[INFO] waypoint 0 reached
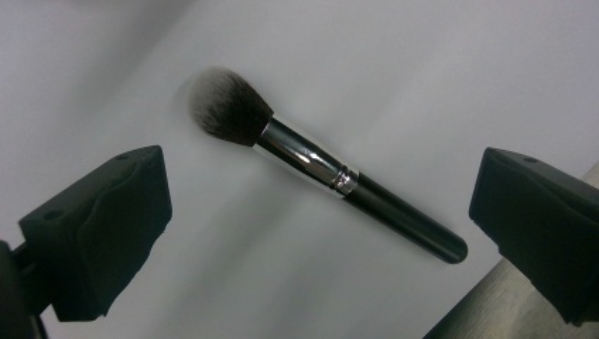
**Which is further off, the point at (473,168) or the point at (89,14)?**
point at (473,168)

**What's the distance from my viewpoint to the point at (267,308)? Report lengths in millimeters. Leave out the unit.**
168

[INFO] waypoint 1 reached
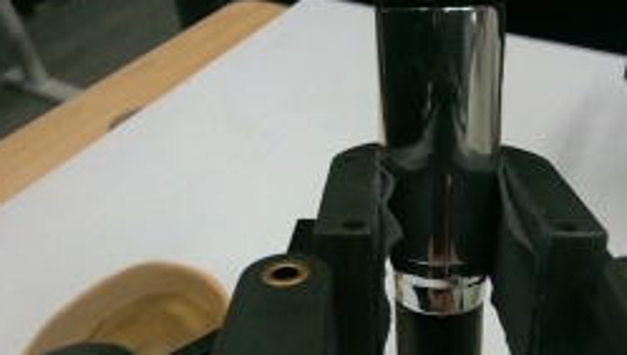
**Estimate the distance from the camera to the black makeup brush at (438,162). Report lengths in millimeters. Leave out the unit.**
88

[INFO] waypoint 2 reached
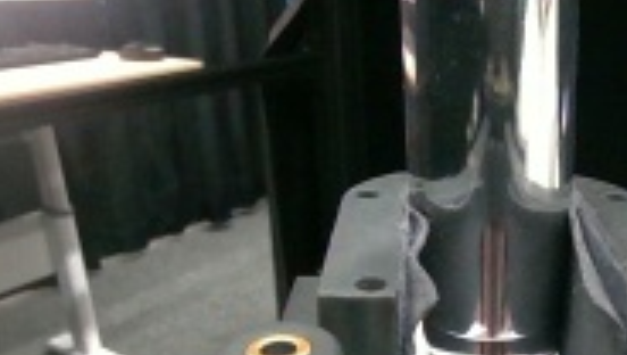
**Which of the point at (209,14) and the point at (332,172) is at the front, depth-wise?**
point at (332,172)

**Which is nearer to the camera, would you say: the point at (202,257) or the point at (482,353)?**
point at (482,353)

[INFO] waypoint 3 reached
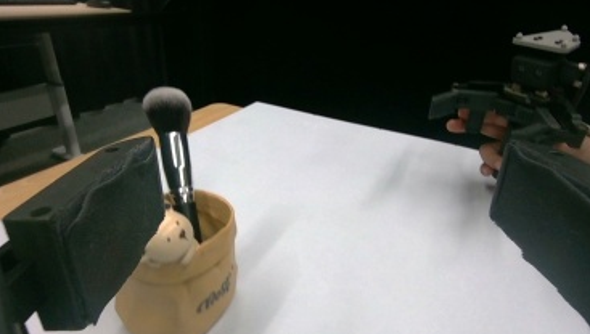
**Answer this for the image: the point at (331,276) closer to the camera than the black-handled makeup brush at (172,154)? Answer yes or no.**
no

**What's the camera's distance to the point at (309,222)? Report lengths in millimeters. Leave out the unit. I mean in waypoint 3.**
367

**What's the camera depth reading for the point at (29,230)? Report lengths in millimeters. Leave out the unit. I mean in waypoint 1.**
371

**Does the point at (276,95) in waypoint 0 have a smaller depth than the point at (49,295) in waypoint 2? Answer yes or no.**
yes

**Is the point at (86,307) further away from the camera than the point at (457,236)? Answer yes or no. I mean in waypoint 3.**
no

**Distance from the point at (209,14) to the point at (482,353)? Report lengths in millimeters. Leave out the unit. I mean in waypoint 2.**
2544

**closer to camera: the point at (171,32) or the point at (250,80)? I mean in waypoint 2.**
point at (250,80)

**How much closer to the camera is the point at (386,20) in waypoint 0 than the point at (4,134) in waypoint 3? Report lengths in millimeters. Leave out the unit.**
1686

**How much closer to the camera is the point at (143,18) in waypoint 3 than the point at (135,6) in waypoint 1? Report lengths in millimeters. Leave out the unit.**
1100

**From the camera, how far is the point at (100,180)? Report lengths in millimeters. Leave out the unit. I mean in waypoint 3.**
69

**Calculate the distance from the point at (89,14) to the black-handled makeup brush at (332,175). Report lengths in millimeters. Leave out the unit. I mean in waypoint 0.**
132

